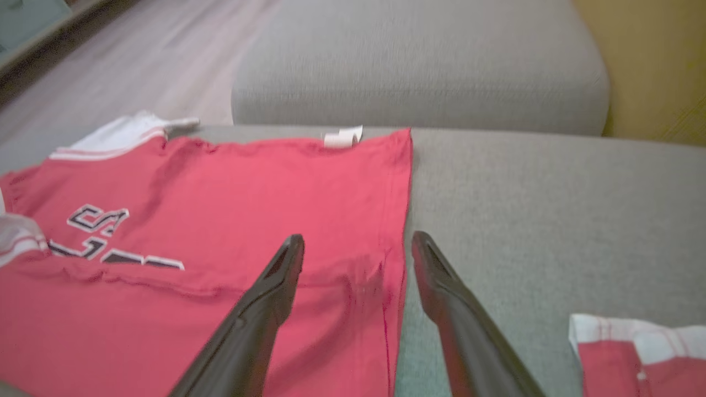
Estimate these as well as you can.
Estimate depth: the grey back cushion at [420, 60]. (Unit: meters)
0.35m
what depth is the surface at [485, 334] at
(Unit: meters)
0.06m
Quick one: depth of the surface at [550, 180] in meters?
0.20m
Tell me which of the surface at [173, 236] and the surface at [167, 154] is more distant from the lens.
the surface at [167, 154]
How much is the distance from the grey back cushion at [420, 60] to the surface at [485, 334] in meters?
0.38m
